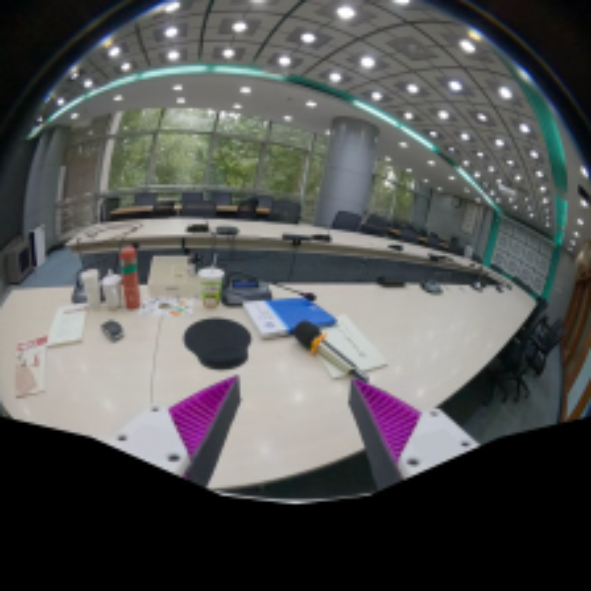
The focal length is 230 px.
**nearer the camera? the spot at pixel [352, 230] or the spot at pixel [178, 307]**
the spot at pixel [178, 307]

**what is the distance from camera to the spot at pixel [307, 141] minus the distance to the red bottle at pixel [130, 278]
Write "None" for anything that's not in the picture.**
around 4593 millimeters

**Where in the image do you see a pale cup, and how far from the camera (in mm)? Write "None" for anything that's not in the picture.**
[212, 283], 753 millimeters

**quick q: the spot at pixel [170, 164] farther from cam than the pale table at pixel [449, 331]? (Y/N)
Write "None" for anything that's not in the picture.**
Y

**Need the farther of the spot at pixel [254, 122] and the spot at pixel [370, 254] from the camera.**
the spot at pixel [254, 122]

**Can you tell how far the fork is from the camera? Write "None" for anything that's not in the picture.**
None

